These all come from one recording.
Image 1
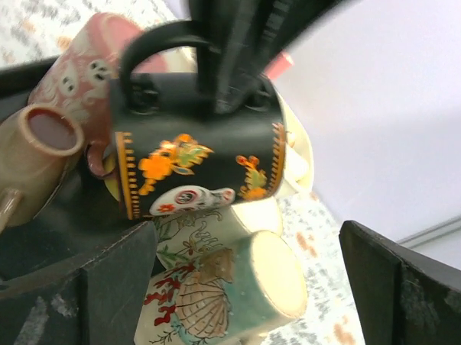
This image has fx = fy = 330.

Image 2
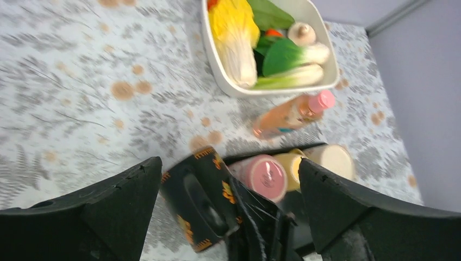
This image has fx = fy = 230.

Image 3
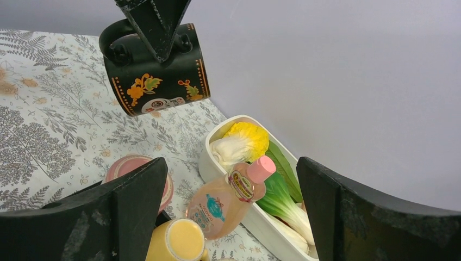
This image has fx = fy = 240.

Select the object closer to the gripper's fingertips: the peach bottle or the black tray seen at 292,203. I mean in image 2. The peach bottle.
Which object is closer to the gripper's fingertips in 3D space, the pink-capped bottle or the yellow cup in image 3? The yellow cup.
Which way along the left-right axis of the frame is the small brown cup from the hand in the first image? Left.
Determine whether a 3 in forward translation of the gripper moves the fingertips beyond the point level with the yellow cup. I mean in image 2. No.
